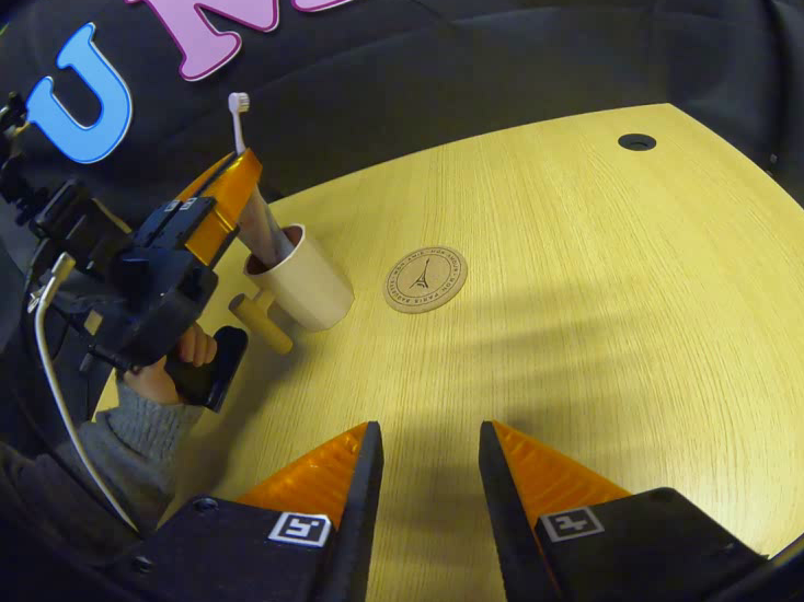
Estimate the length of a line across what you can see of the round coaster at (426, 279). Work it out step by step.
Actual span: about 9.3 cm
Edge pixels: (388, 301), (463, 257)
Apparent span = sqrt((463 - 388)^2 + (301 - 257)^2) = 87 px
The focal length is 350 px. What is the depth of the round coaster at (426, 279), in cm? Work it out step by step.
Distance = focal length * actual span / apparent span = 350 * 9.3 / 87 = 37.4 cm
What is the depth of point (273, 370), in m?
0.36
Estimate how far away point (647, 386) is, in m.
0.20
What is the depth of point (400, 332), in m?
0.33
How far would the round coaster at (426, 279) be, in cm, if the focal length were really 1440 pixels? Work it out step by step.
Distance = focal length * actual span / apparent span = 1440 * 9.3 / 87 = 153.9 cm
